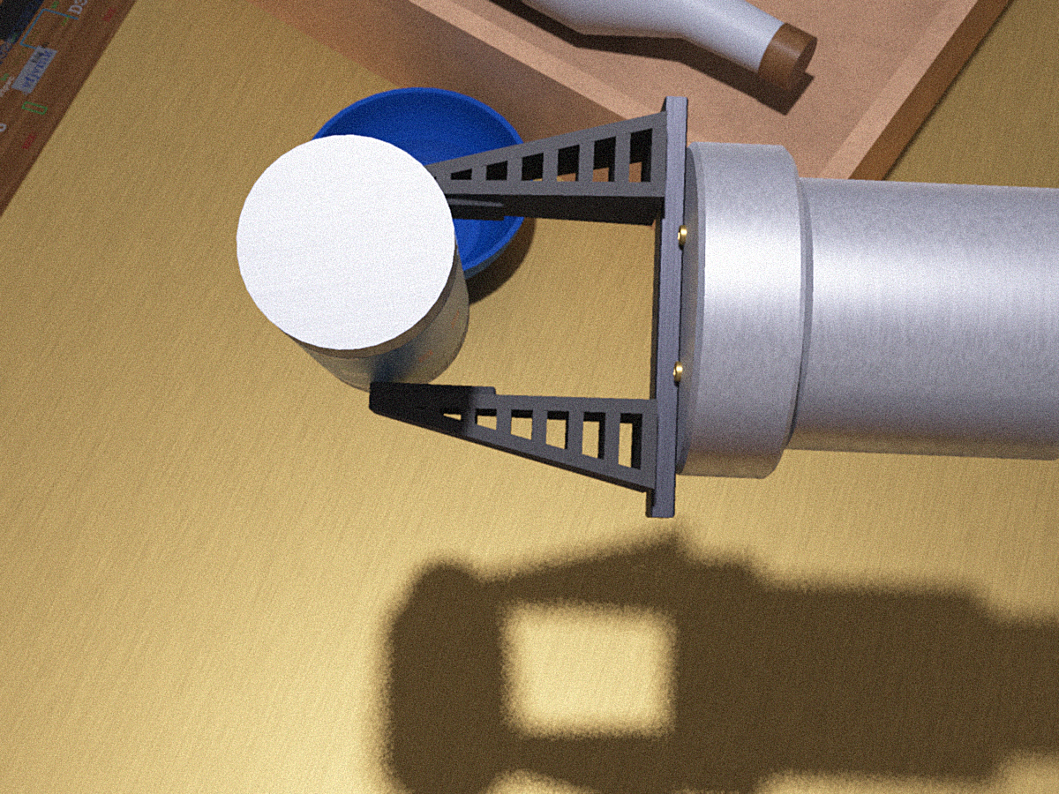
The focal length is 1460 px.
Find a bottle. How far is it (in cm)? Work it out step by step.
Location: (356, 260)
Opposite edges: (247, 287), (456, 243)
Span in the image = √((456 − 247)² + (287 − 243)²) = 214 px
Actual span ≈ 4.4 cm
Distance from the camera = focal length × actual span ÷ span in the image = 1460 × 4.4 ÷ 214 = 30.0 cm
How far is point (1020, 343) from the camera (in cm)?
33.5
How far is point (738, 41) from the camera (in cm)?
74.1
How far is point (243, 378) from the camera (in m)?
0.707
